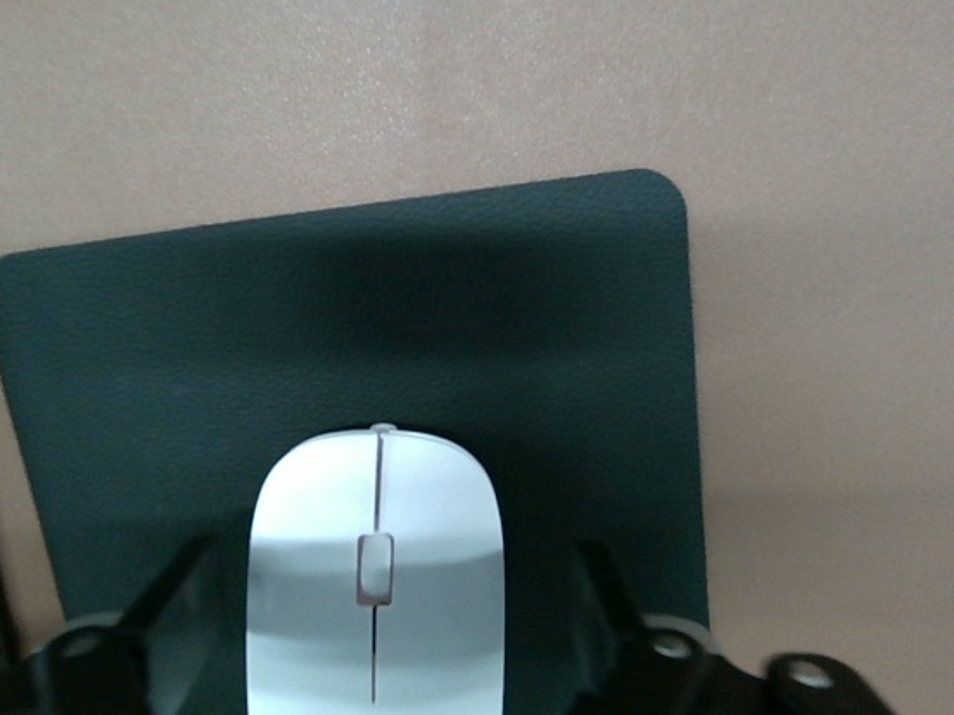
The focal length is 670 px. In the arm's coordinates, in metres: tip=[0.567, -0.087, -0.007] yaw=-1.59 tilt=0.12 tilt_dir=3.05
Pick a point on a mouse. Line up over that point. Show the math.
Mouse: at (374, 586)
Spot straight below the gripper: (397, 561)
Offset right in the image ≈ -0.004 m
Offset up in the image ≈ 0.006 m, ignoring height (the point only appears below the landing spot because of the viewpoint)
Image right, in the arm's axes = (cos(yaw), sin(yaw)) = (cos(-1.59), sin(-1.59)) = (-0.019, -1.000)
Image up, in the arm's axes = (-sin(yaw), cos(yaw)) = (1.000, -0.019)
Move = offset right × image right + offset up × image up = -0.004 × (-0.019, -1.000) + 0.006 × (1.000, -0.019) = (0.006, 0.004) m
Target = tip + move = (0.567, -0.087) + (0.006, 0.004) = (0.573, -0.083) m
Distance to move = √(0.006² + 0.004²) = 0.007 m
Lined up already (within 0.02 m)? 0.007 < 0.02, so yes
